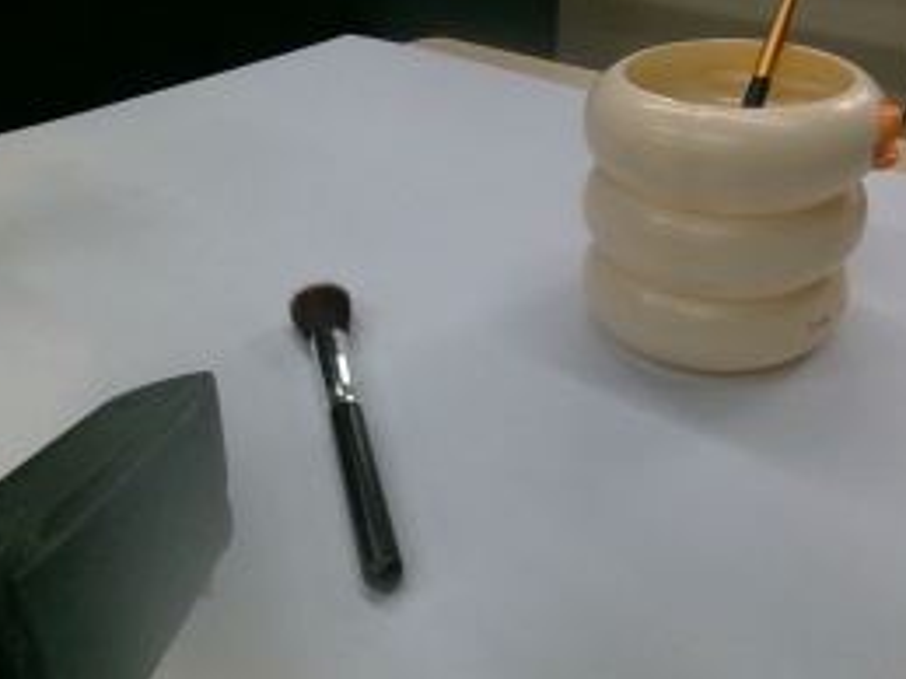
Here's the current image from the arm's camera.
Of the two sideways gaps around the holder @ (729, 208), is the gap to the left border the smaller one?
a. no b. yes
Answer: a
Counting pixel columns from the left edge, does the holder @ (729, 208) come before the middle column?
a. no b. yes
Answer: a
